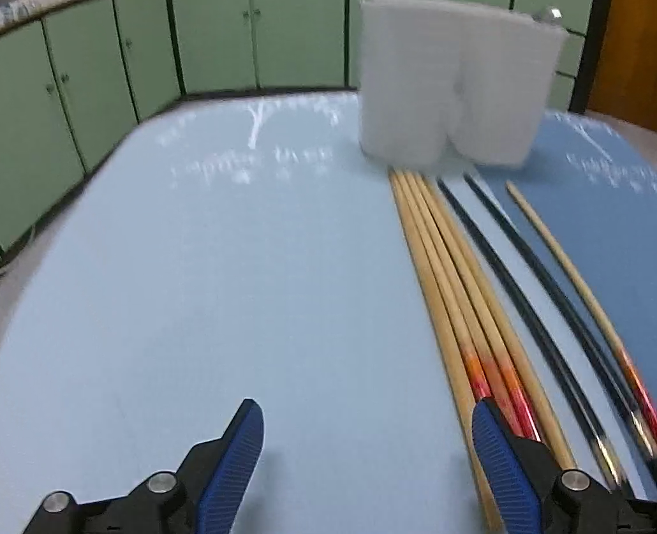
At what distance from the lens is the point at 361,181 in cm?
26.5

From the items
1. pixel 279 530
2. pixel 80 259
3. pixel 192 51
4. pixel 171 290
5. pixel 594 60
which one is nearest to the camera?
pixel 279 530

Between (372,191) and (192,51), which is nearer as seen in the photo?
(372,191)

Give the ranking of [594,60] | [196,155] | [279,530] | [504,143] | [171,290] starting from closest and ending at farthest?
[279,530], [171,290], [504,143], [196,155], [594,60]

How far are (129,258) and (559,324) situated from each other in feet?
0.800

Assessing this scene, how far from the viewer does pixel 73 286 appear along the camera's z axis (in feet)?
0.670

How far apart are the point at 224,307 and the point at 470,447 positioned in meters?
0.128

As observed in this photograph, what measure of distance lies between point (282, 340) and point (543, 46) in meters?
0.256

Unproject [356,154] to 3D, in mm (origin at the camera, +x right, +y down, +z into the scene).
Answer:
(21, -87, 293)

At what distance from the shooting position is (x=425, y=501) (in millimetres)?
115

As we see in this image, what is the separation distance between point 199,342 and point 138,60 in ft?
6.281

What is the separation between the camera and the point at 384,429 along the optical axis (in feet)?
0.452

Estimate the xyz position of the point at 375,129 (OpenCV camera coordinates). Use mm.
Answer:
(33, -102, 275)

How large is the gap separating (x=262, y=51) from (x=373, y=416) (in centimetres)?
201.5

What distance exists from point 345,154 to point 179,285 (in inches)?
6.42

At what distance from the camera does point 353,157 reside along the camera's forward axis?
0.290 metres

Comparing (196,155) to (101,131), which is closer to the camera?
(196,155)

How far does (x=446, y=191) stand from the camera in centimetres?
25.3

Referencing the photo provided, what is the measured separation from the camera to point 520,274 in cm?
19.5

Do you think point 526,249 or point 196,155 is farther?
point 196,155

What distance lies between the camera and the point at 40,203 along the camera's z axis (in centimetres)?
115.0

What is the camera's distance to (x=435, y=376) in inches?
6.04

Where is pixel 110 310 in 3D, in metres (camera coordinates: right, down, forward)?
(-0.119, 0.021, 0.189)
